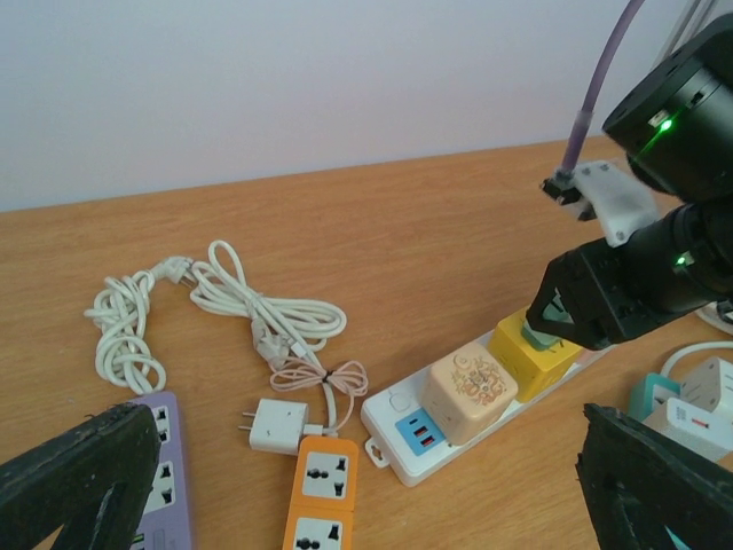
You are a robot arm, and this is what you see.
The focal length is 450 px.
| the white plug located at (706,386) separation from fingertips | 17 inches |
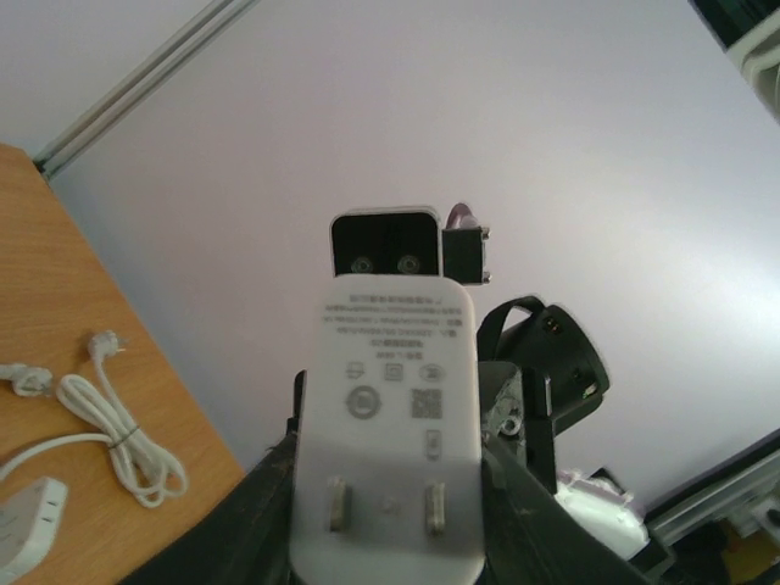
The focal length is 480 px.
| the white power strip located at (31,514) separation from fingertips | 15 inches |
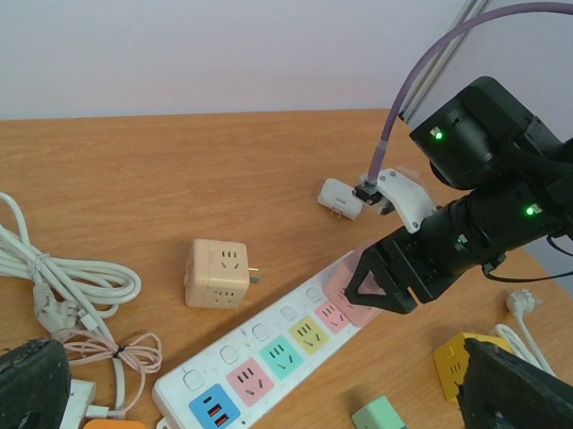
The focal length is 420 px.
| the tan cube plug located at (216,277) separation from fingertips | 13 inches |
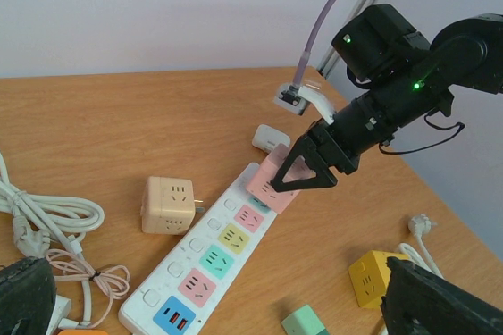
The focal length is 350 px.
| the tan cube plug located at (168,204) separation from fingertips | 13 inches |
